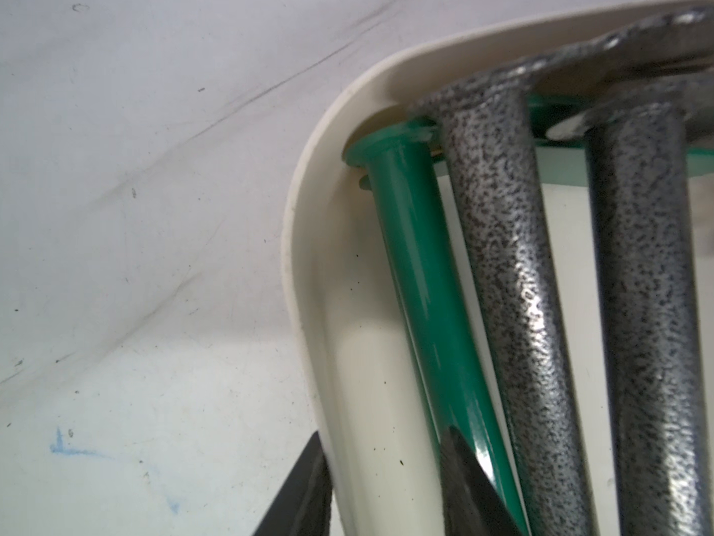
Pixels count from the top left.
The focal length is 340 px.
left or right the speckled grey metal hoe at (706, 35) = right
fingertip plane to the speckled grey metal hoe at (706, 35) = 0.023 metres
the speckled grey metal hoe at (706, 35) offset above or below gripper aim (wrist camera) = up 0.094 metres
